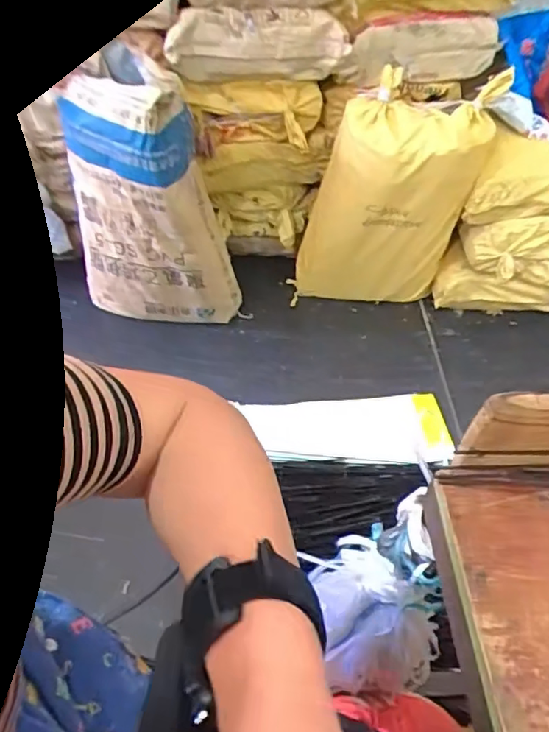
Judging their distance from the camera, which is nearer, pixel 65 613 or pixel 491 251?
pixel 65 613

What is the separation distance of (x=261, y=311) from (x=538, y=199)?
0.847m

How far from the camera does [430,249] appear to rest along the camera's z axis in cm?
157.4

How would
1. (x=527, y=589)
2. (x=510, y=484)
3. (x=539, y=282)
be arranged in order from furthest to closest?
1. (x=539, y=282)
2. (x=510, y=484)
3. (x=527, y=589)

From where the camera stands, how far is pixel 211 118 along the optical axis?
1.602m

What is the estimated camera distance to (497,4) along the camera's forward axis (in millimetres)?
1455

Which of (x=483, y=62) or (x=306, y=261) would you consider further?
(x=306, y=261)

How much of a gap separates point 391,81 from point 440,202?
1.096 feet

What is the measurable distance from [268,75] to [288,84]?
84 mm

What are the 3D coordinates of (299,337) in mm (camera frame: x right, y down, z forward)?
(79, -88, 1754)

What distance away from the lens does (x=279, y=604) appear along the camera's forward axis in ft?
0.697

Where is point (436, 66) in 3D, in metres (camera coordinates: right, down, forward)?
(0.458, -0.849, 1.597)

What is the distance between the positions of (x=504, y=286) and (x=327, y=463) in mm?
844

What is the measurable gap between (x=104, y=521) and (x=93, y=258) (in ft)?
2.513

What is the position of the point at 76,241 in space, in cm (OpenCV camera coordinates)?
(-62.9, -39.7, 179.0)

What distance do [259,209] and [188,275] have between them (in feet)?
1.354

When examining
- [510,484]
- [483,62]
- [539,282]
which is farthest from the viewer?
[539,282]

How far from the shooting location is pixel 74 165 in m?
1.453

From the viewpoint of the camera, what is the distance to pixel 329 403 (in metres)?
1.546

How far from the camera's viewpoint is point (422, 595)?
55.6 centimetres

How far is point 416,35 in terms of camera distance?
5.036ft

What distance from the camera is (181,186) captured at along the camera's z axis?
1379mm
